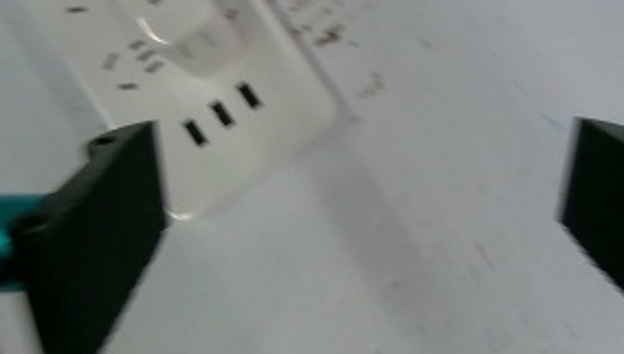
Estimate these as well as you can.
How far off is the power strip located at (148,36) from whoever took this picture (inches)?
7.9
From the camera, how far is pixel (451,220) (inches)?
9.1
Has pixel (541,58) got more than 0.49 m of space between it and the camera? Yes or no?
no
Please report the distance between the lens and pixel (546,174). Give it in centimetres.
23.2
